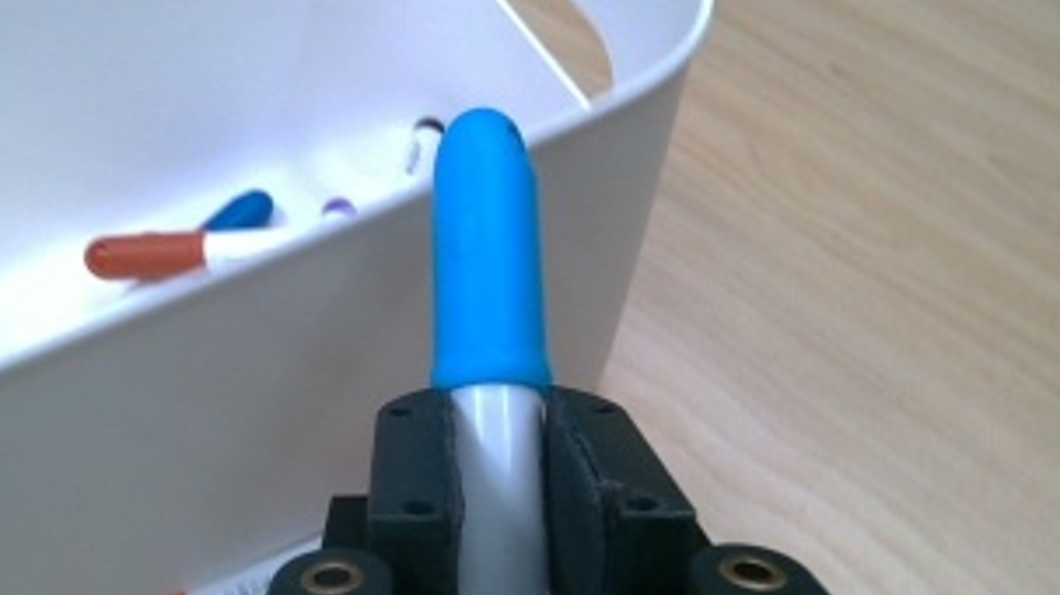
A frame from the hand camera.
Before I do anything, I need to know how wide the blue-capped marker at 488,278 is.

1.4 cm

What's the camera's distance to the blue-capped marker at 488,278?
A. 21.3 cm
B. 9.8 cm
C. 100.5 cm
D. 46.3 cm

B

